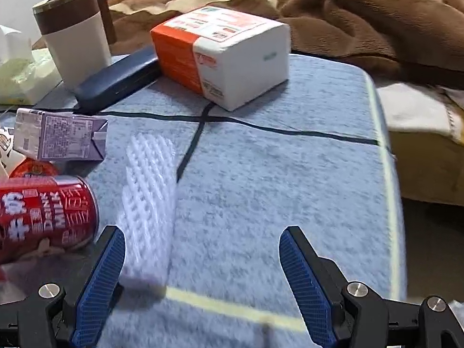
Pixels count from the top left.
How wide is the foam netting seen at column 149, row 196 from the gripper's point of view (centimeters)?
roughly 3.3 cm
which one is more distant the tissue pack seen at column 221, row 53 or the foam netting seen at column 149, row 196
the tissue pack
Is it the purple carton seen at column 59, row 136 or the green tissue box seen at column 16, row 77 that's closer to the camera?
the purple carton
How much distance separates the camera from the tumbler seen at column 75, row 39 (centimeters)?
roughly 32.0 cm
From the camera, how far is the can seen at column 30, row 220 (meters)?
roughly 0.139 m
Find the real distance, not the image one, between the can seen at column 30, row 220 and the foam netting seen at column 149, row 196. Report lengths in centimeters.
roughly 7.3 cm
